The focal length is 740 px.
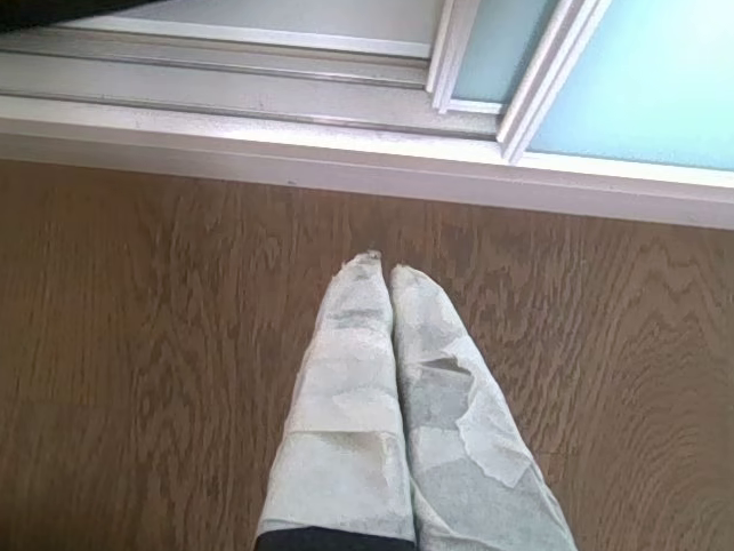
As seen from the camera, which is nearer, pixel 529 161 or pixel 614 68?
pixel 614 68

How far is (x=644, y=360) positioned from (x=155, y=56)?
49.2 cm

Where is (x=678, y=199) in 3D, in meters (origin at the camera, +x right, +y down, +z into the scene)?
(0.264, -0.063, 0.650)

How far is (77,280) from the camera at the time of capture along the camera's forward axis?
63.6cm

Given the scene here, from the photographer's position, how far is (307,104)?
2.036ft

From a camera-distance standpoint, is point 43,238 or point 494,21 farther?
point 43,238

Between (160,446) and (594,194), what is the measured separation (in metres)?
0.428

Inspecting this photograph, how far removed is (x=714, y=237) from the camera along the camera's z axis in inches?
26.81

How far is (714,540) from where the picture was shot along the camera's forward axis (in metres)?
0.616

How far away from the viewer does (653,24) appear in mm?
435

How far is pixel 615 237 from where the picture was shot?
2.216 ft

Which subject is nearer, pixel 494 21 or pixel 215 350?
pixel 494 21

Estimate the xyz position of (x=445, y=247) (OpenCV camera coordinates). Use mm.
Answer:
(68, -24, 664)

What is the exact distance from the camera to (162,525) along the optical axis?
0.587 m

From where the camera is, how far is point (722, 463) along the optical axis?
0.633 metres

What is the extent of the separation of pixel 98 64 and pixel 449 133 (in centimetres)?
29.9

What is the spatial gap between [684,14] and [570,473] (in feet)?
1.202

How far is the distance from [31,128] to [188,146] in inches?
5.29

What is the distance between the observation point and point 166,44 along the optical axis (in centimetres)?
62.8

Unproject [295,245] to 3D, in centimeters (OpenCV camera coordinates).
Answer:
(-6.5, -2.6, 65.6)

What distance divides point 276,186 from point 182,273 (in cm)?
11.6
